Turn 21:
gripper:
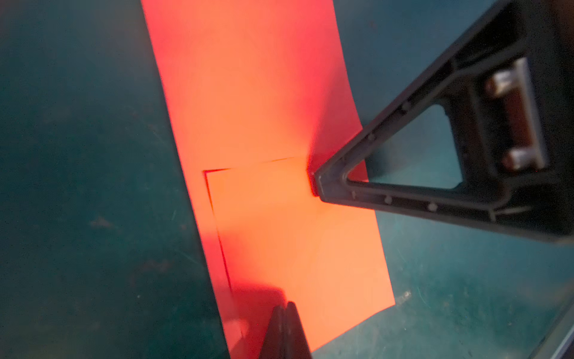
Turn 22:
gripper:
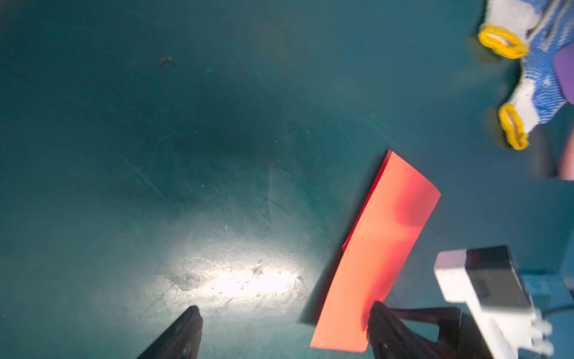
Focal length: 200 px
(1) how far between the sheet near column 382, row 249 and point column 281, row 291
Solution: 12.5 centimeters
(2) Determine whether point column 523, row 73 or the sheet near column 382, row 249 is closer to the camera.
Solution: the sheet near column 382, row 249
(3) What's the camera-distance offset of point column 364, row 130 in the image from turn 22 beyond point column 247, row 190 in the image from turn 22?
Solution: 3.2 centimeters
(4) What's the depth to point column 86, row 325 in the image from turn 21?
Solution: 7.1 centimeters
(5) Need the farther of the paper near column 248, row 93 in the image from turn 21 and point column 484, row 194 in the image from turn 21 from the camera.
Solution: the paper near column 248, row 93 in the image from turn 21
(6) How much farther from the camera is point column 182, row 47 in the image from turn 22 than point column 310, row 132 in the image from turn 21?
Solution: 2.9 centimeters
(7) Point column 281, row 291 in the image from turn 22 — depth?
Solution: 19.4 centimeters
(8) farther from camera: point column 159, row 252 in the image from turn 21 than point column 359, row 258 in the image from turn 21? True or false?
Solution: false
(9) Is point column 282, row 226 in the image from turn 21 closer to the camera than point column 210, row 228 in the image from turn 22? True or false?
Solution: true
